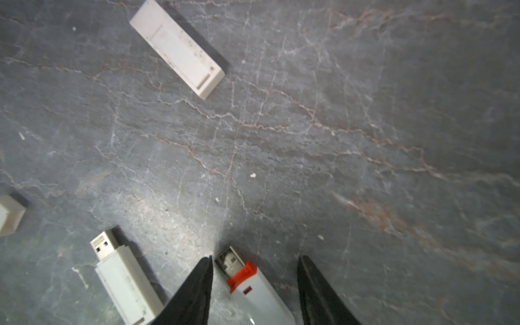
How far is the white usb drive at pixel (123, 279) laterally from where the fingertips are?
left by 73 mm

What's the distance between the gripper's fingertips and the small white plastic cover at pixel (165, 35)?
123 mm

